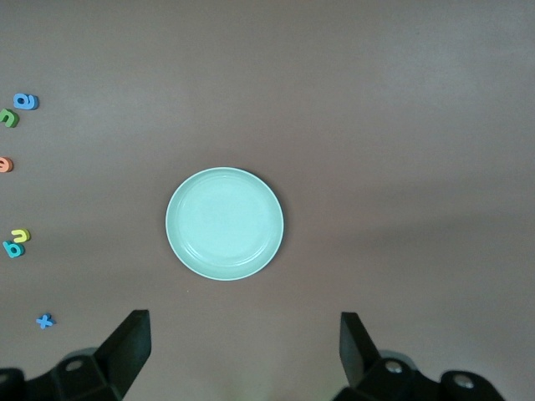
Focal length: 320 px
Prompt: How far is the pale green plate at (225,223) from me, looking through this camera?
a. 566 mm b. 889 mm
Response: a

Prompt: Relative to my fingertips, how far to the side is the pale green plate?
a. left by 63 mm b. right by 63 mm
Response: a

